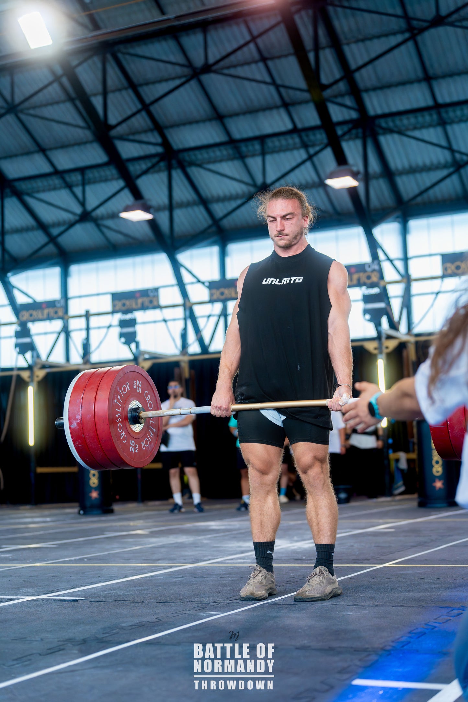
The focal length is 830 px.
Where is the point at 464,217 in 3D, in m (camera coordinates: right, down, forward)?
(4.03, -2.34, 14.49)

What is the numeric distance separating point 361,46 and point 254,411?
1078 centimetres

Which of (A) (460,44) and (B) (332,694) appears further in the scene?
(A) (460,44)

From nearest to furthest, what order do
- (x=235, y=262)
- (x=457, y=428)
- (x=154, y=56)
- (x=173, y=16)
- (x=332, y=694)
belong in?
(x=332, y=694), (x=457, y=428), (x=173, y=16), (x=154, y=56), (x=235, y=262)

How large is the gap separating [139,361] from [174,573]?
25.3 ft

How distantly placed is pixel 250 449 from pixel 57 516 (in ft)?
21.9

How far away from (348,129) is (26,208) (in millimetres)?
6867

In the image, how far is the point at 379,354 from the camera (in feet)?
32.9

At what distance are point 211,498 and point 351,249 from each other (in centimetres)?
533

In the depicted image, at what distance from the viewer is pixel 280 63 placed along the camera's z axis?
12.9 m

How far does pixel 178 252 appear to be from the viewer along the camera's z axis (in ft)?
52.3

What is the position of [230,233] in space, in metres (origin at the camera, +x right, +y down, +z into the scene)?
(-0.07, -2.26, 15.95)

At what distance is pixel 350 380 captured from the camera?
3.02 m

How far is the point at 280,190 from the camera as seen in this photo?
10.6ft

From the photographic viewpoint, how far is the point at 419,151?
14.0m

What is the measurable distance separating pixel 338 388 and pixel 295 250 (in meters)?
0.61

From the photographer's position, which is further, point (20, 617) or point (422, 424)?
point (422, 424)

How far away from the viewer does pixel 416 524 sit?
603 cm

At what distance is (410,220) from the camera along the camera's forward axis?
14859 mm

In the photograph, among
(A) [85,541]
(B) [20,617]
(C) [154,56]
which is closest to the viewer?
(B) [20,617]

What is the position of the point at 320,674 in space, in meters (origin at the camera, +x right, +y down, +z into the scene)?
(0.19, 0.73, 1.87)

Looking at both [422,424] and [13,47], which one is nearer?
[422,424]

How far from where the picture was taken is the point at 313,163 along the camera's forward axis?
566 inches
